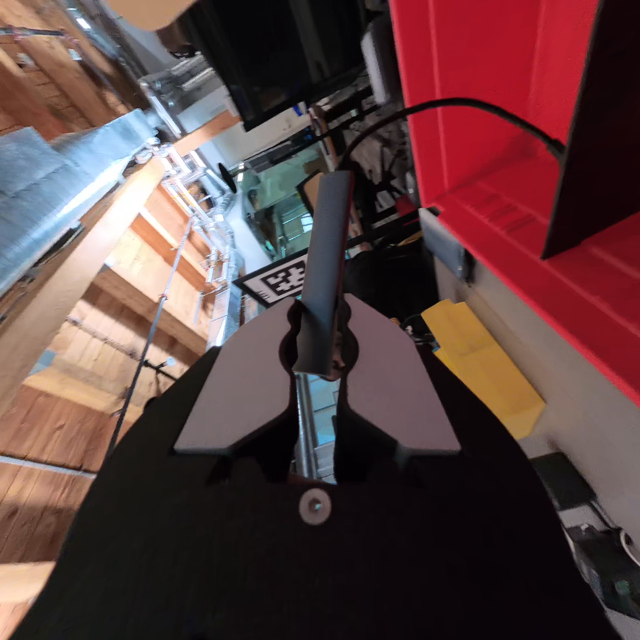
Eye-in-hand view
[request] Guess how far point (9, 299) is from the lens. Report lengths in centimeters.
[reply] 193.9 cm
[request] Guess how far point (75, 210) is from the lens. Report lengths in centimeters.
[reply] 207.7 cm
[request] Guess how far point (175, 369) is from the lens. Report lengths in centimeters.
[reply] 351.2 cm
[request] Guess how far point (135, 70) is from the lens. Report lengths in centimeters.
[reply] 407.1 cm
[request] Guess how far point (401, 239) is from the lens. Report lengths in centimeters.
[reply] 124.4 cm
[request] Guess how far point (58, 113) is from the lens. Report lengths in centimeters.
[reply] 294.6 cm
